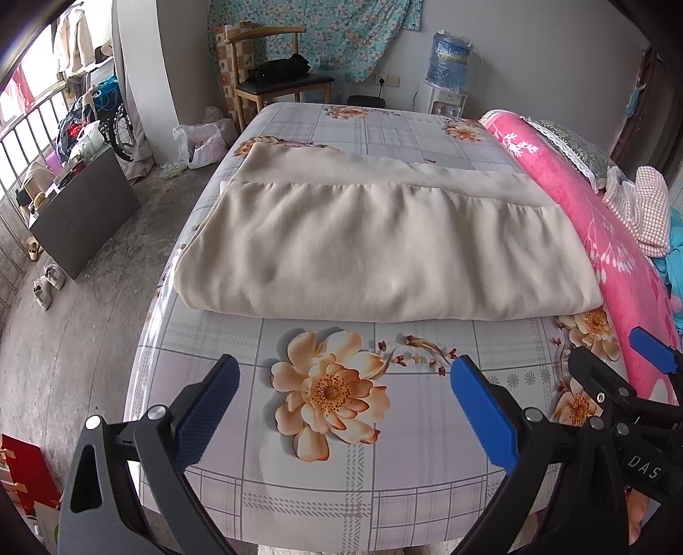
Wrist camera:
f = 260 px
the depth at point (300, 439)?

Around 0.170 m.

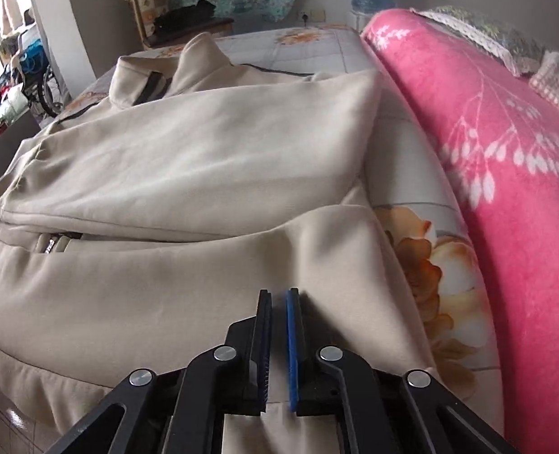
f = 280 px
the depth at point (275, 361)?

Around 0.102 m.

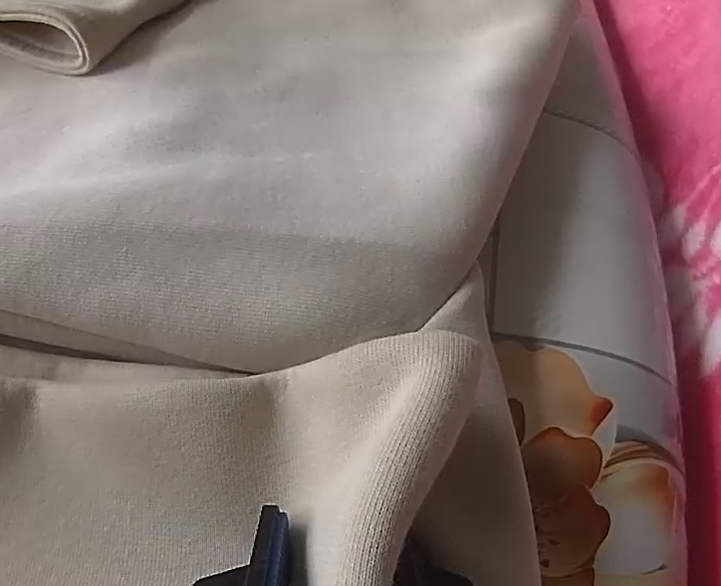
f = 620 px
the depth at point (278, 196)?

Around 0.148 m.

